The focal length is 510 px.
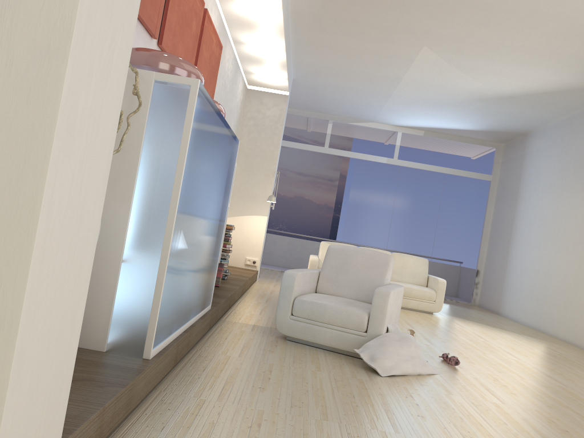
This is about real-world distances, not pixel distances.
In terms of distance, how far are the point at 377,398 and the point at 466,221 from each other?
345 inches

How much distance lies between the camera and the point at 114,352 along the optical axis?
2.47 meters

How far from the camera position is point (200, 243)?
324 centimetres

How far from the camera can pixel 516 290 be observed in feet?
30.3

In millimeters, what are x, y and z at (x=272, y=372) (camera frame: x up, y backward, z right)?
(-968, -3186, -120)

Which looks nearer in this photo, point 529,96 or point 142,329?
point 142,329

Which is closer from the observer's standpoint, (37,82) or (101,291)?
(37,82)

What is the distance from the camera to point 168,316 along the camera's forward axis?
2.70 metres

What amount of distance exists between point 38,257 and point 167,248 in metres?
1.30

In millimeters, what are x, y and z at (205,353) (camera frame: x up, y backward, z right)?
(-895, -3368, -579)

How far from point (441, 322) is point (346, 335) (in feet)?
11.7

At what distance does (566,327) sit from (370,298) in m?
4.47

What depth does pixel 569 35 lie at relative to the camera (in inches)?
222

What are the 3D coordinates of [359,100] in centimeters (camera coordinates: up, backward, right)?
(226, -959, 127)

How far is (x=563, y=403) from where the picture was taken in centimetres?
367

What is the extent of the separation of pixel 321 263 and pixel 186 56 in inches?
188

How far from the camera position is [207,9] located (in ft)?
16.3

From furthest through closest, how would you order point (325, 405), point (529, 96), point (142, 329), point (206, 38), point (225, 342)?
1. point (529, 96)
2. point (206, 38)
3. point (225, 342)
4. point (325, 405)
5. point (142, 329)

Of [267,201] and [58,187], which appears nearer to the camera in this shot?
[58,187]

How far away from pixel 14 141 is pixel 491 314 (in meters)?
9.72

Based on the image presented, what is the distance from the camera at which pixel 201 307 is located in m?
3.69

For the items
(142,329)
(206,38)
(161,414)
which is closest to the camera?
(161,414)

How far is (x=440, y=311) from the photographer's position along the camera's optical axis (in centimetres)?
852
